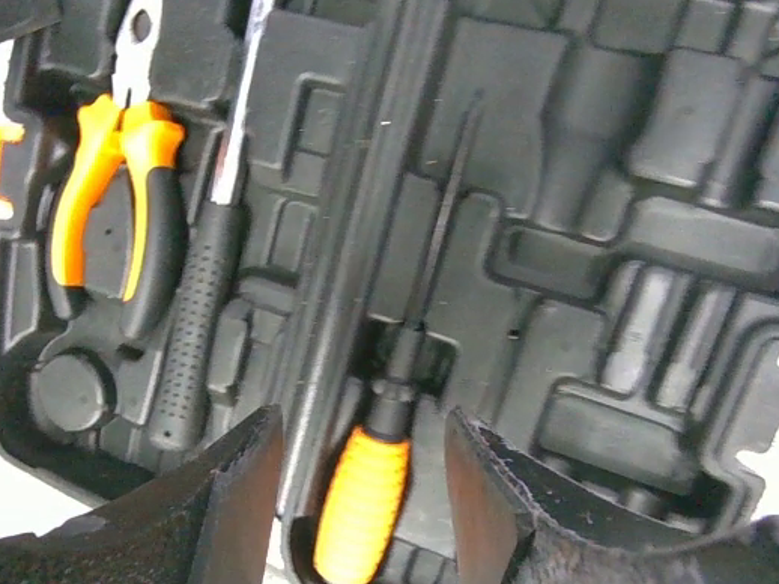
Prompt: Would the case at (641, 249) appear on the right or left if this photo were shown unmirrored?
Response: right

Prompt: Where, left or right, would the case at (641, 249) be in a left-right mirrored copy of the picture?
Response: left

